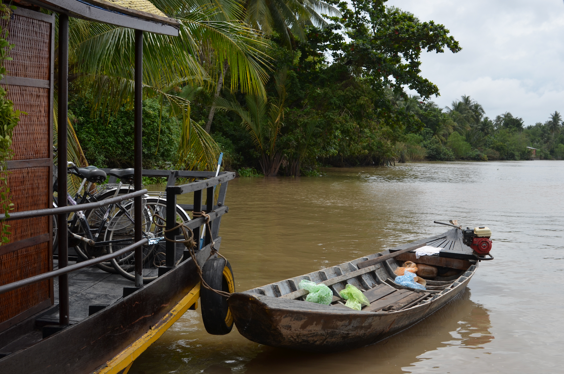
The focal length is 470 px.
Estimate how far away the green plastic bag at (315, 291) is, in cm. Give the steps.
Opposite edges: (298, 285), (332, 293)
Physical size ≈ 36.3 cm
Size in the image = √((332 - 298)² + (293 - 285)²) = 35 px
Depth = focal length · physical size / size in the image = 470 · 36.3 / 35 = 487.5 cm
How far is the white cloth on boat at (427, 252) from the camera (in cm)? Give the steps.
Opposite edges: (415, 255), (443, 249)
Physical size ≈ 41.5 cm
Size in the image = √((443 - 415)² + (255 - 249)²) = 29 px
Depth = focal length · physical size / size in the image = 470 · 41.5 / 29 = 672.6 cm
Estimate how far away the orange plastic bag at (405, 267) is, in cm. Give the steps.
Opposite edges: (393, 272), (417, 268)
Physical size ≈ 34.0 cm
Size in the image = √((417 - 393)² + (272 - 268)²) = 24 px
Depth = focal length · physical size / size in the image = 470 · 34.0 / 24 = 665.8 cm
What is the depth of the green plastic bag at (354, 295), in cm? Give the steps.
Opposite edges: (347, 284), (369, 305)
Physical size ≈ 34.0 cm
Size in the image = √((369 - 347)² + (305 - 284)²) = 30 px
Depth = focal length · physical size / size in the image = 470 · 34.0 / 30 = 532.7 cm
